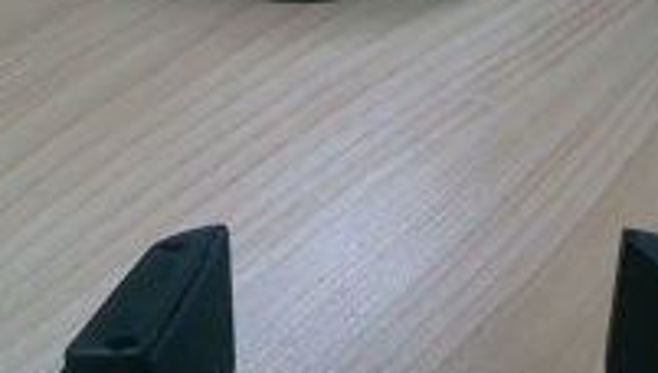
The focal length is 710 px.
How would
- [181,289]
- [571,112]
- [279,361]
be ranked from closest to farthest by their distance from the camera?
[181,289] < [279,361] < [571,112]

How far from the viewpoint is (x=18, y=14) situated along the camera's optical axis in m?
0.207

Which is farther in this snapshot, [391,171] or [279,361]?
[391,171]

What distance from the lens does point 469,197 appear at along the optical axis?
0.167m

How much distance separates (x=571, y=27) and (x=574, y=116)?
38 millimetres

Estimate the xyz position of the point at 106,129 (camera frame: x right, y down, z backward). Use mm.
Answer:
(-55, -14, -179)

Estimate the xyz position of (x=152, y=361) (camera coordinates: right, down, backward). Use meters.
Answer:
(-0.017, 0.017, -0.068)

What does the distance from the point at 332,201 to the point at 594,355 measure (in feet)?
0.218

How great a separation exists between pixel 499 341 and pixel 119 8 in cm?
14.3

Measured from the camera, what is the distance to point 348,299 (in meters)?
0.148

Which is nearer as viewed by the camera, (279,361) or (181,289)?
(181,289)

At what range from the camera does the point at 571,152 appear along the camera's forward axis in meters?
0.178

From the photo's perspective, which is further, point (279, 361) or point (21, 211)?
point (21, 211)

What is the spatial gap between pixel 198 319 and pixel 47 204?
0.308ft

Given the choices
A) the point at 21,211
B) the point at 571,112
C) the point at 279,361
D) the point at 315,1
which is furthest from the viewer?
the point at 315,1

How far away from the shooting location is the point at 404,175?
6.74 inches

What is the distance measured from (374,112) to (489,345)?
70mm

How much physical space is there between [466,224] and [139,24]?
0.360 feet

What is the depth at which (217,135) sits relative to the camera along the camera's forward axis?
178mm

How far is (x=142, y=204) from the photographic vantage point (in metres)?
0.164

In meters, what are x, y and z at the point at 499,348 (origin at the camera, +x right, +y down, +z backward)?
(0.035, 0.033, -0.141)

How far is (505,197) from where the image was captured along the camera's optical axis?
0.167 m

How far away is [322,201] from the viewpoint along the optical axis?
166mm
